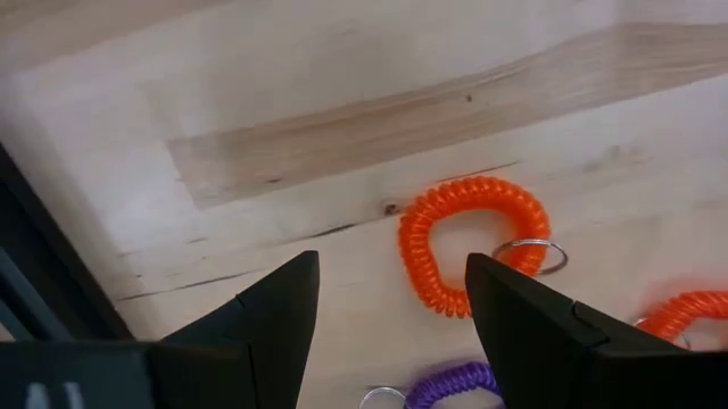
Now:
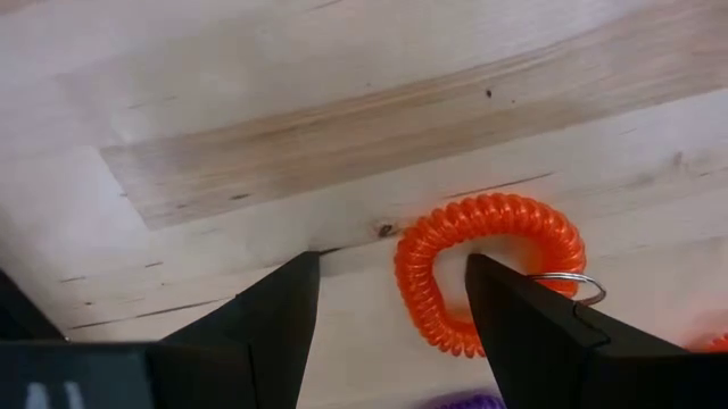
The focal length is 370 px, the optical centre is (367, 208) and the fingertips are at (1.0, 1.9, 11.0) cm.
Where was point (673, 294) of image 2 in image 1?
[626, 263]
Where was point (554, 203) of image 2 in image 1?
[523, 185]
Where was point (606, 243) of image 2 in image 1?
[568, 219]
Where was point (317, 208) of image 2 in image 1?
[336, 191]
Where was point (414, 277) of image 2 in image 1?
[413, 246]
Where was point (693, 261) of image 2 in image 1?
[638, 234]
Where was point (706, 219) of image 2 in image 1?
[643, 199]
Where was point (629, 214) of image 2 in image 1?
[583, 194]
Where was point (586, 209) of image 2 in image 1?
[548, 189]
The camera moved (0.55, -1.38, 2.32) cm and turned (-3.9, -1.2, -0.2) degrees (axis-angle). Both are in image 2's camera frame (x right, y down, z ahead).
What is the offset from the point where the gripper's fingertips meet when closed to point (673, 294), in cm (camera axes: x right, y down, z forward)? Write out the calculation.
Same point in image 1: (626, 263)
Lens distortion: small
Corrected for the turn = (626, 263) rotated by (3.9, 1.2, 0.2) degrees = (635, 239)
Shift in y = 239 - 294 = -55 px
Pixels from centre = 239 - 208 = 31 px
Depth = (focal length * move down - pixels from centre * move ahead) / shift = (370 * (-1.38) - 31 * 2.32) / (-55) = (-510.6 - 71.92) / (-55) = -582.52 / (-55) = 10.6 cm
Right of the camera = (x - centre x) * depth / focal length = (673 - 367) * 10.6 / 370 = 8.8 cm
Down from the camera = (y - centre y) * depth / focal length = (294 - 208) * 10.6 / 370 = 2.5 cm
Offset = (right, down, depth) - fingertips = (8.8, 2.5, 10.6) - (1.0, 1.9, 11.0) = (7.8, 0.6, -0.4) cm
Between the fingers? no
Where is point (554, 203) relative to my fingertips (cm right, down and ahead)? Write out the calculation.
Same point in image 1: (523, 185)
Lens distortion: small
Corrected for the turn = (523, 185) rotated by (3.9, 1.2, 0.2) degrees = (533, 160)
Shift in y = 160 - 203 = -43 px
Pixels from centre = 160 - 208 = -48 px
Depth = (focal length * move down - pixels from centre * move ahead) / shift = (370 * (-1.38) - (-48) * 2.32) / (-43) = (-510.6 - (-111.36)) / (-43) = -399.24 / (-43) = 9.3 cm
Right of the camera = (x - centre x) * depth / focal length = (554 - 367) * 9.3 / 370 = 4.7 cm
Down from the camera = (y - centre y) * depth / focal length = (203 - 208) * 9.3 / 370 = -0.1 cm
Offset = (right, down, depth) - fingertips = (4.7, -0.1, 9.3) - (1.0, 1.9, 11.0) = (3.7, -2.0, -1.7) cm
Between the fingers? no
